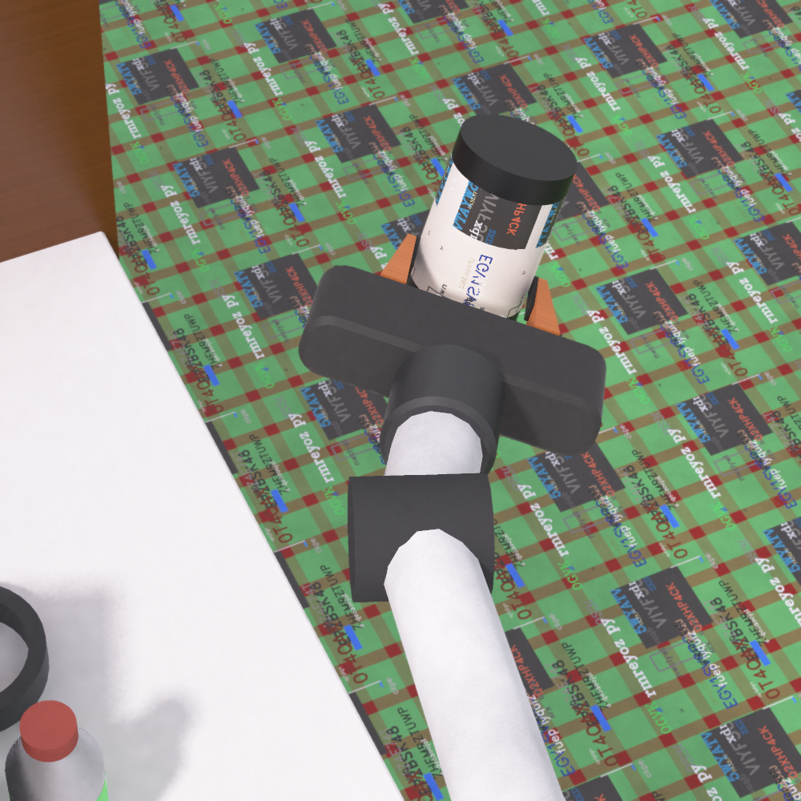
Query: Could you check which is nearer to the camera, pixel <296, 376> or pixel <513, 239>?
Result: pixel <513, 239>
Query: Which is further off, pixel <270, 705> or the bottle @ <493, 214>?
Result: pixel <270, 705>
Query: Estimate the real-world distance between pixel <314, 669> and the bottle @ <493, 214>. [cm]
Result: 36 centimetres
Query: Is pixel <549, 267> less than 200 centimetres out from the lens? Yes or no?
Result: no
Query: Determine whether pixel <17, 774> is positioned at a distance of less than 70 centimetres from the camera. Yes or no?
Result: no
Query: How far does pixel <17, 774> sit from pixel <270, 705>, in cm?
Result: 20 centimetres
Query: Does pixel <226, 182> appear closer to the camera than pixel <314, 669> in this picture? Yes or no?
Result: no
